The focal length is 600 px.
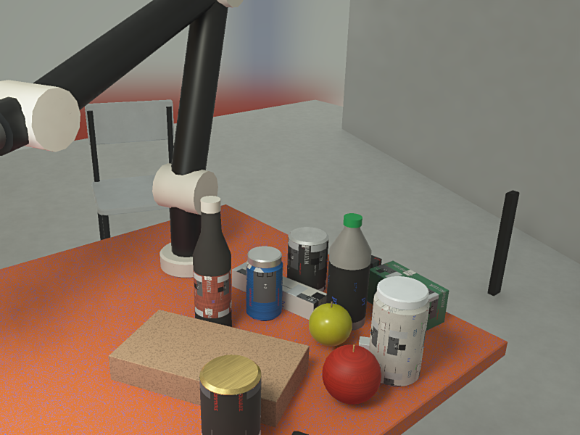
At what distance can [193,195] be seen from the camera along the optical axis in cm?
107.2

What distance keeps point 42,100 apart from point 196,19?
0.367 m

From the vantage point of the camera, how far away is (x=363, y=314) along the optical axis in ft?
3.278

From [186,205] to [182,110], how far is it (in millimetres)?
173

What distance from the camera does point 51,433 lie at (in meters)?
0.763

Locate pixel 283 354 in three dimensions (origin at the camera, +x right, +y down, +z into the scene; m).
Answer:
(-0.010, 0.198, 0.859)

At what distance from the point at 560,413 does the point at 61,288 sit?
6.225 feet

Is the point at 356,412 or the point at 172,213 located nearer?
the point at 356,412

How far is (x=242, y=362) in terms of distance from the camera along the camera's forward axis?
2.400 feet

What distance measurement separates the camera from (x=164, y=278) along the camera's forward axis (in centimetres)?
113.9

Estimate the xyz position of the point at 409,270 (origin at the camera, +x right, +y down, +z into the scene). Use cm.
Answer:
(21.2, 9.5, 106.1)

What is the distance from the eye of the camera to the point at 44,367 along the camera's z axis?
0.884 m

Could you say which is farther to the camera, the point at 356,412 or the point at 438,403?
the point at 438,403

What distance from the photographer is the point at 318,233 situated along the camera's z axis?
1089mm

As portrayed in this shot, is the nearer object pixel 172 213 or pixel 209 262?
pixel 209 262

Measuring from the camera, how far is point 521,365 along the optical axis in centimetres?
246.8

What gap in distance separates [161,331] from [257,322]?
0.582ft
